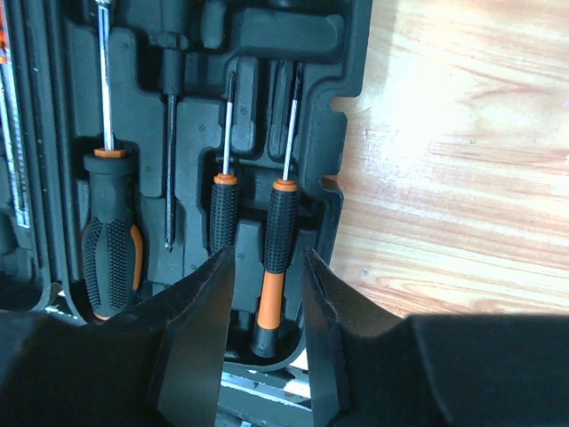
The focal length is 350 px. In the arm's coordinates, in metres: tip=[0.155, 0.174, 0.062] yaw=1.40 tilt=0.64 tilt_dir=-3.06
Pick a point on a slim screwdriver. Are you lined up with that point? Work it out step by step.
Slim screwdriver: pixel (276, 241)
Spot straight below the gripper: (276, 240)
Gap right in the picture ~ 0.000 m
Gap up in the picture ~ 0.000 m
Picture right, in the arm's axes = (cos(yaw), sin(yaw)) = (cos(1.40), sin(1.40)) = (0.170, 0.985)
Picture up, in the arm's axes = (-sin(yaw), cos(yaw)) = (-0.985, 0.170)
Move = gap right * picture right + gap up * picture up = 0.000 * (0.170, 0.985) + 0.000 * (-0.985, 0.170) = (0.000, 0.000) m
Goal = tip + move = (0.155, 0.174) + (0.000, 0.000) = (0.155, 0.174) m
Distance to move = sqrt(0.000**2 + 0.000**2) = 0.000 m
Lined up (within 0.02 m)? 0.000 < 0.02, so yes
